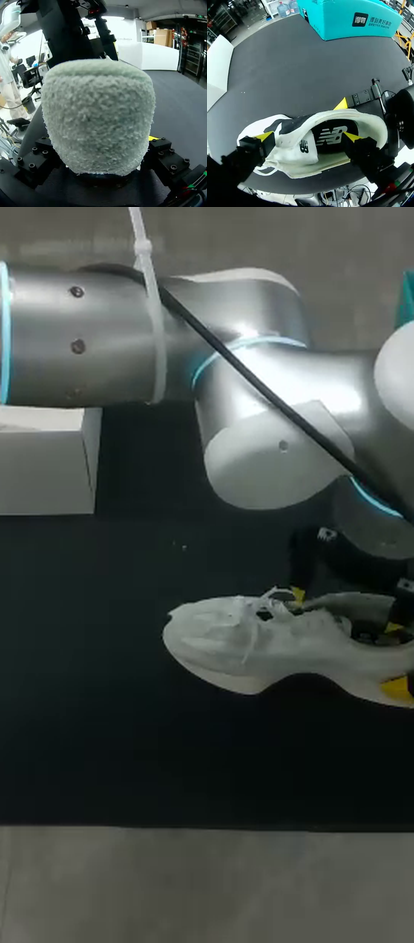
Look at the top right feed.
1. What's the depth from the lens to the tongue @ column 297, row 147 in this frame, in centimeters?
Maybe 10.9 cm.
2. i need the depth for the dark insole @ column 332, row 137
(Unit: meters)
It's roughly 0.146 m from the lens.
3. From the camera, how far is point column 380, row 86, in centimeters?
Looks like 11.8 cm.
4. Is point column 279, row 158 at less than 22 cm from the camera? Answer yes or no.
Yes.
